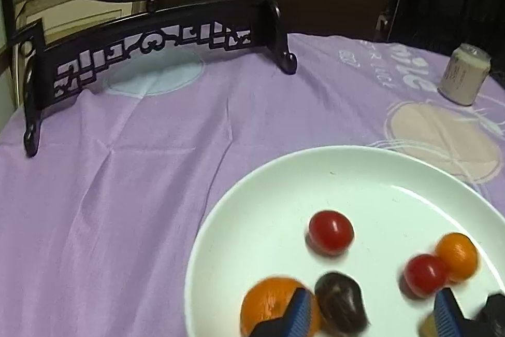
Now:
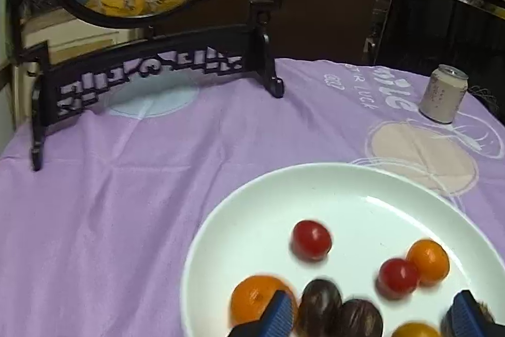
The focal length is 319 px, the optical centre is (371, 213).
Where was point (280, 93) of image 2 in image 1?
[293, 69]
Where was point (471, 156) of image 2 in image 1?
[493, 141]
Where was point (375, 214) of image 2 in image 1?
[398, 203]
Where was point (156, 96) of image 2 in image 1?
[158, 73]
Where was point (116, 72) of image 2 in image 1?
[116, 49]
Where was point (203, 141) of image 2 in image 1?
[209, 121]
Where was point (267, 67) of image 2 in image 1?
[278, 41]
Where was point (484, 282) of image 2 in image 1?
out of view
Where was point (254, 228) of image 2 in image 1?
[266, 219]
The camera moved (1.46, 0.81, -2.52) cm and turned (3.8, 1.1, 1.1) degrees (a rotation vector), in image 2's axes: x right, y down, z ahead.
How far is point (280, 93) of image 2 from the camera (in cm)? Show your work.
In image 1: (293, 69)
Lens distortion: too large to triangulate
Depth by eye ≈ 44.5 cm
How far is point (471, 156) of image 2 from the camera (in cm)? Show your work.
In image 1: (493, 141)
Lens distortion: too large to triangulate
Depth by eye ≈ 45.3 cm
